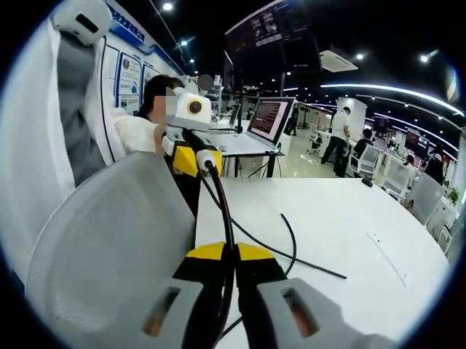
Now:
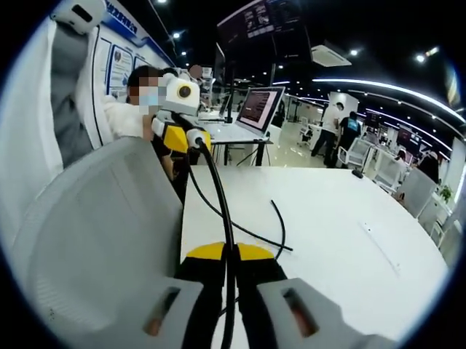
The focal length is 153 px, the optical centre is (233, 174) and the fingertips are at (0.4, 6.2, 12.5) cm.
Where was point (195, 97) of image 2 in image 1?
[206, 113]
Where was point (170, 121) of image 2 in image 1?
[180, 140]
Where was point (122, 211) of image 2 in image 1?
[136, 227]
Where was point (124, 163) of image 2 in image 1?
[137, 179]
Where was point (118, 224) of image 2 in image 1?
[132, 239]
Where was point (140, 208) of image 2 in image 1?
[154, 223]
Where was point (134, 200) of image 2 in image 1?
[147, 215]
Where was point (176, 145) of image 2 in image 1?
[186, 168]
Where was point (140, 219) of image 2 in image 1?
[153, 232]
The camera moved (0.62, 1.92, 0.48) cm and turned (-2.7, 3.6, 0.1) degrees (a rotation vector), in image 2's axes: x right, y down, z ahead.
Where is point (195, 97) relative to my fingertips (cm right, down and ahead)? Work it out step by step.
Match in image 1: (206, 113)
Lens distortion: too large to triangulate
Estimated depth ≈ 25.8 cm
Right of the camera ≈ -7.2 cm
Down from the camera ≈ -14.6 cm
Offset = (right, down, depth) - fingertips = (-7.2, -14.6, 25.8) - (0.4, 6.2, 12.5) = (-7.6, -20.8, 13.3) cm
Between the fingers? no
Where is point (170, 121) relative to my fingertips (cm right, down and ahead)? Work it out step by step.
Match in image 1: (180, 140)
Lens distortion: too large to triangulate
Estimated depth ≈ 20.5 cm
Right of the camera ≈ -9.4 cm
Down from the camera ≈ -7.9 cm
Offset = (right, down, depth) - fingertips = (-9.4, -7.9, 20.5) - (0.4, 6.2, 12.5) = (-9.8, -14.1, 8.0) cm
Between the fingers? no
